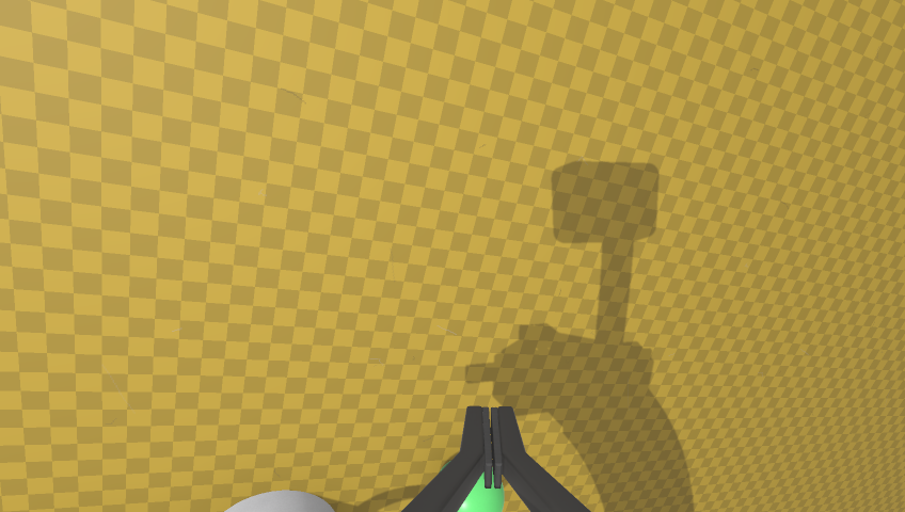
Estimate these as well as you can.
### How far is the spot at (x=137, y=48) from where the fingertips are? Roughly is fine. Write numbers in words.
Seventeen centimetres.

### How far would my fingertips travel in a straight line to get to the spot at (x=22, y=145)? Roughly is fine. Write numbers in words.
Eighteen centimetres.

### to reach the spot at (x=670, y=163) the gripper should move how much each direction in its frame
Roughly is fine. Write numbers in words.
Ten centimetres right, five centimetres up and thirteen centimetres forward.

